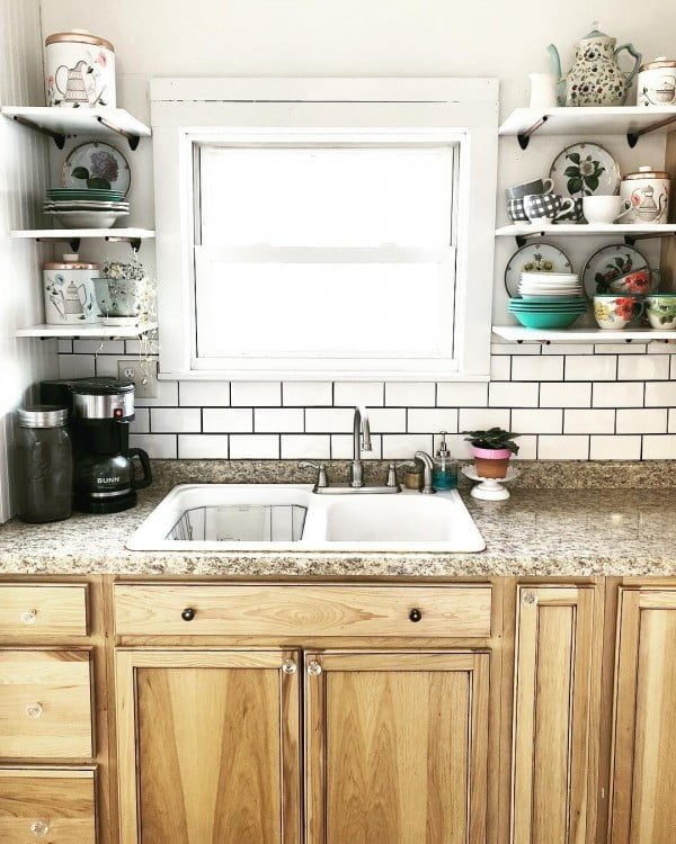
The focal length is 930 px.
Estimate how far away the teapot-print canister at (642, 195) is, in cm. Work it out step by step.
Edge pixels: (645, 166), (645, 223)
True size ≈ 15.6 cm
Size in the image = 223 - 166 = 57 px
Depth = focal length * true size / size in the image = 930 * 15.6 / 57 = 254.5 cm
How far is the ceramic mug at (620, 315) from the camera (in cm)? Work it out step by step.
Edge pixels: (593, 310), (642, 310)
True size ≈ 13.7 cm
Size in the image = 642 - 593 = 49 px
Depth = focal length * true size / size in the image = 930 * 13.7 / 49 = 260.0 cm
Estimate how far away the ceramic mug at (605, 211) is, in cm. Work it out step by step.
Edge pixels: (582, 210), (628, 209)
True size ≈ 12.2 cm
Size in the image = sqrt((628 - 582)^2 + (210 - 209)^2) = 46 px
Depth = focal length * true size / size in the image = 930 * 12.2 / 46 = 246.7 cm
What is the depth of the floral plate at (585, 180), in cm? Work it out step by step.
Edge pixels: (572, 144), (611, 196)
True size ≈ 19.1 cm
Size in the image = sqrt((611 - 572)^2 + (196 - 144)^2) = 65 px
Depth = focal length * true size / size in the image = 930 * 19.1 / 65 = 273.3 cm
